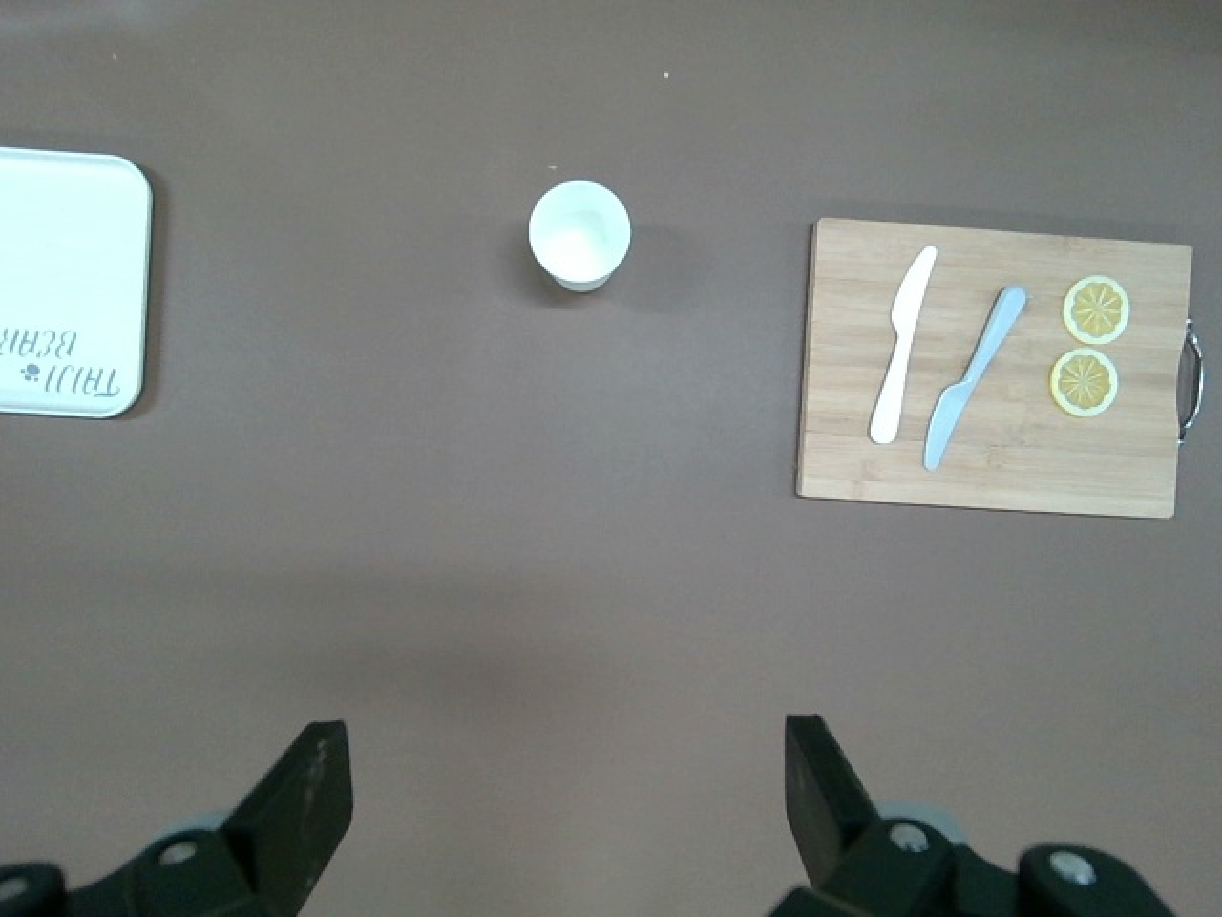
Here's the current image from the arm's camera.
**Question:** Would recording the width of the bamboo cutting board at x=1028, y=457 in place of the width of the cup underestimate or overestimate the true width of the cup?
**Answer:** overestimate

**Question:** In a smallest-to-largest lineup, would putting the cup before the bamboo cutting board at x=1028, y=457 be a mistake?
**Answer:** no

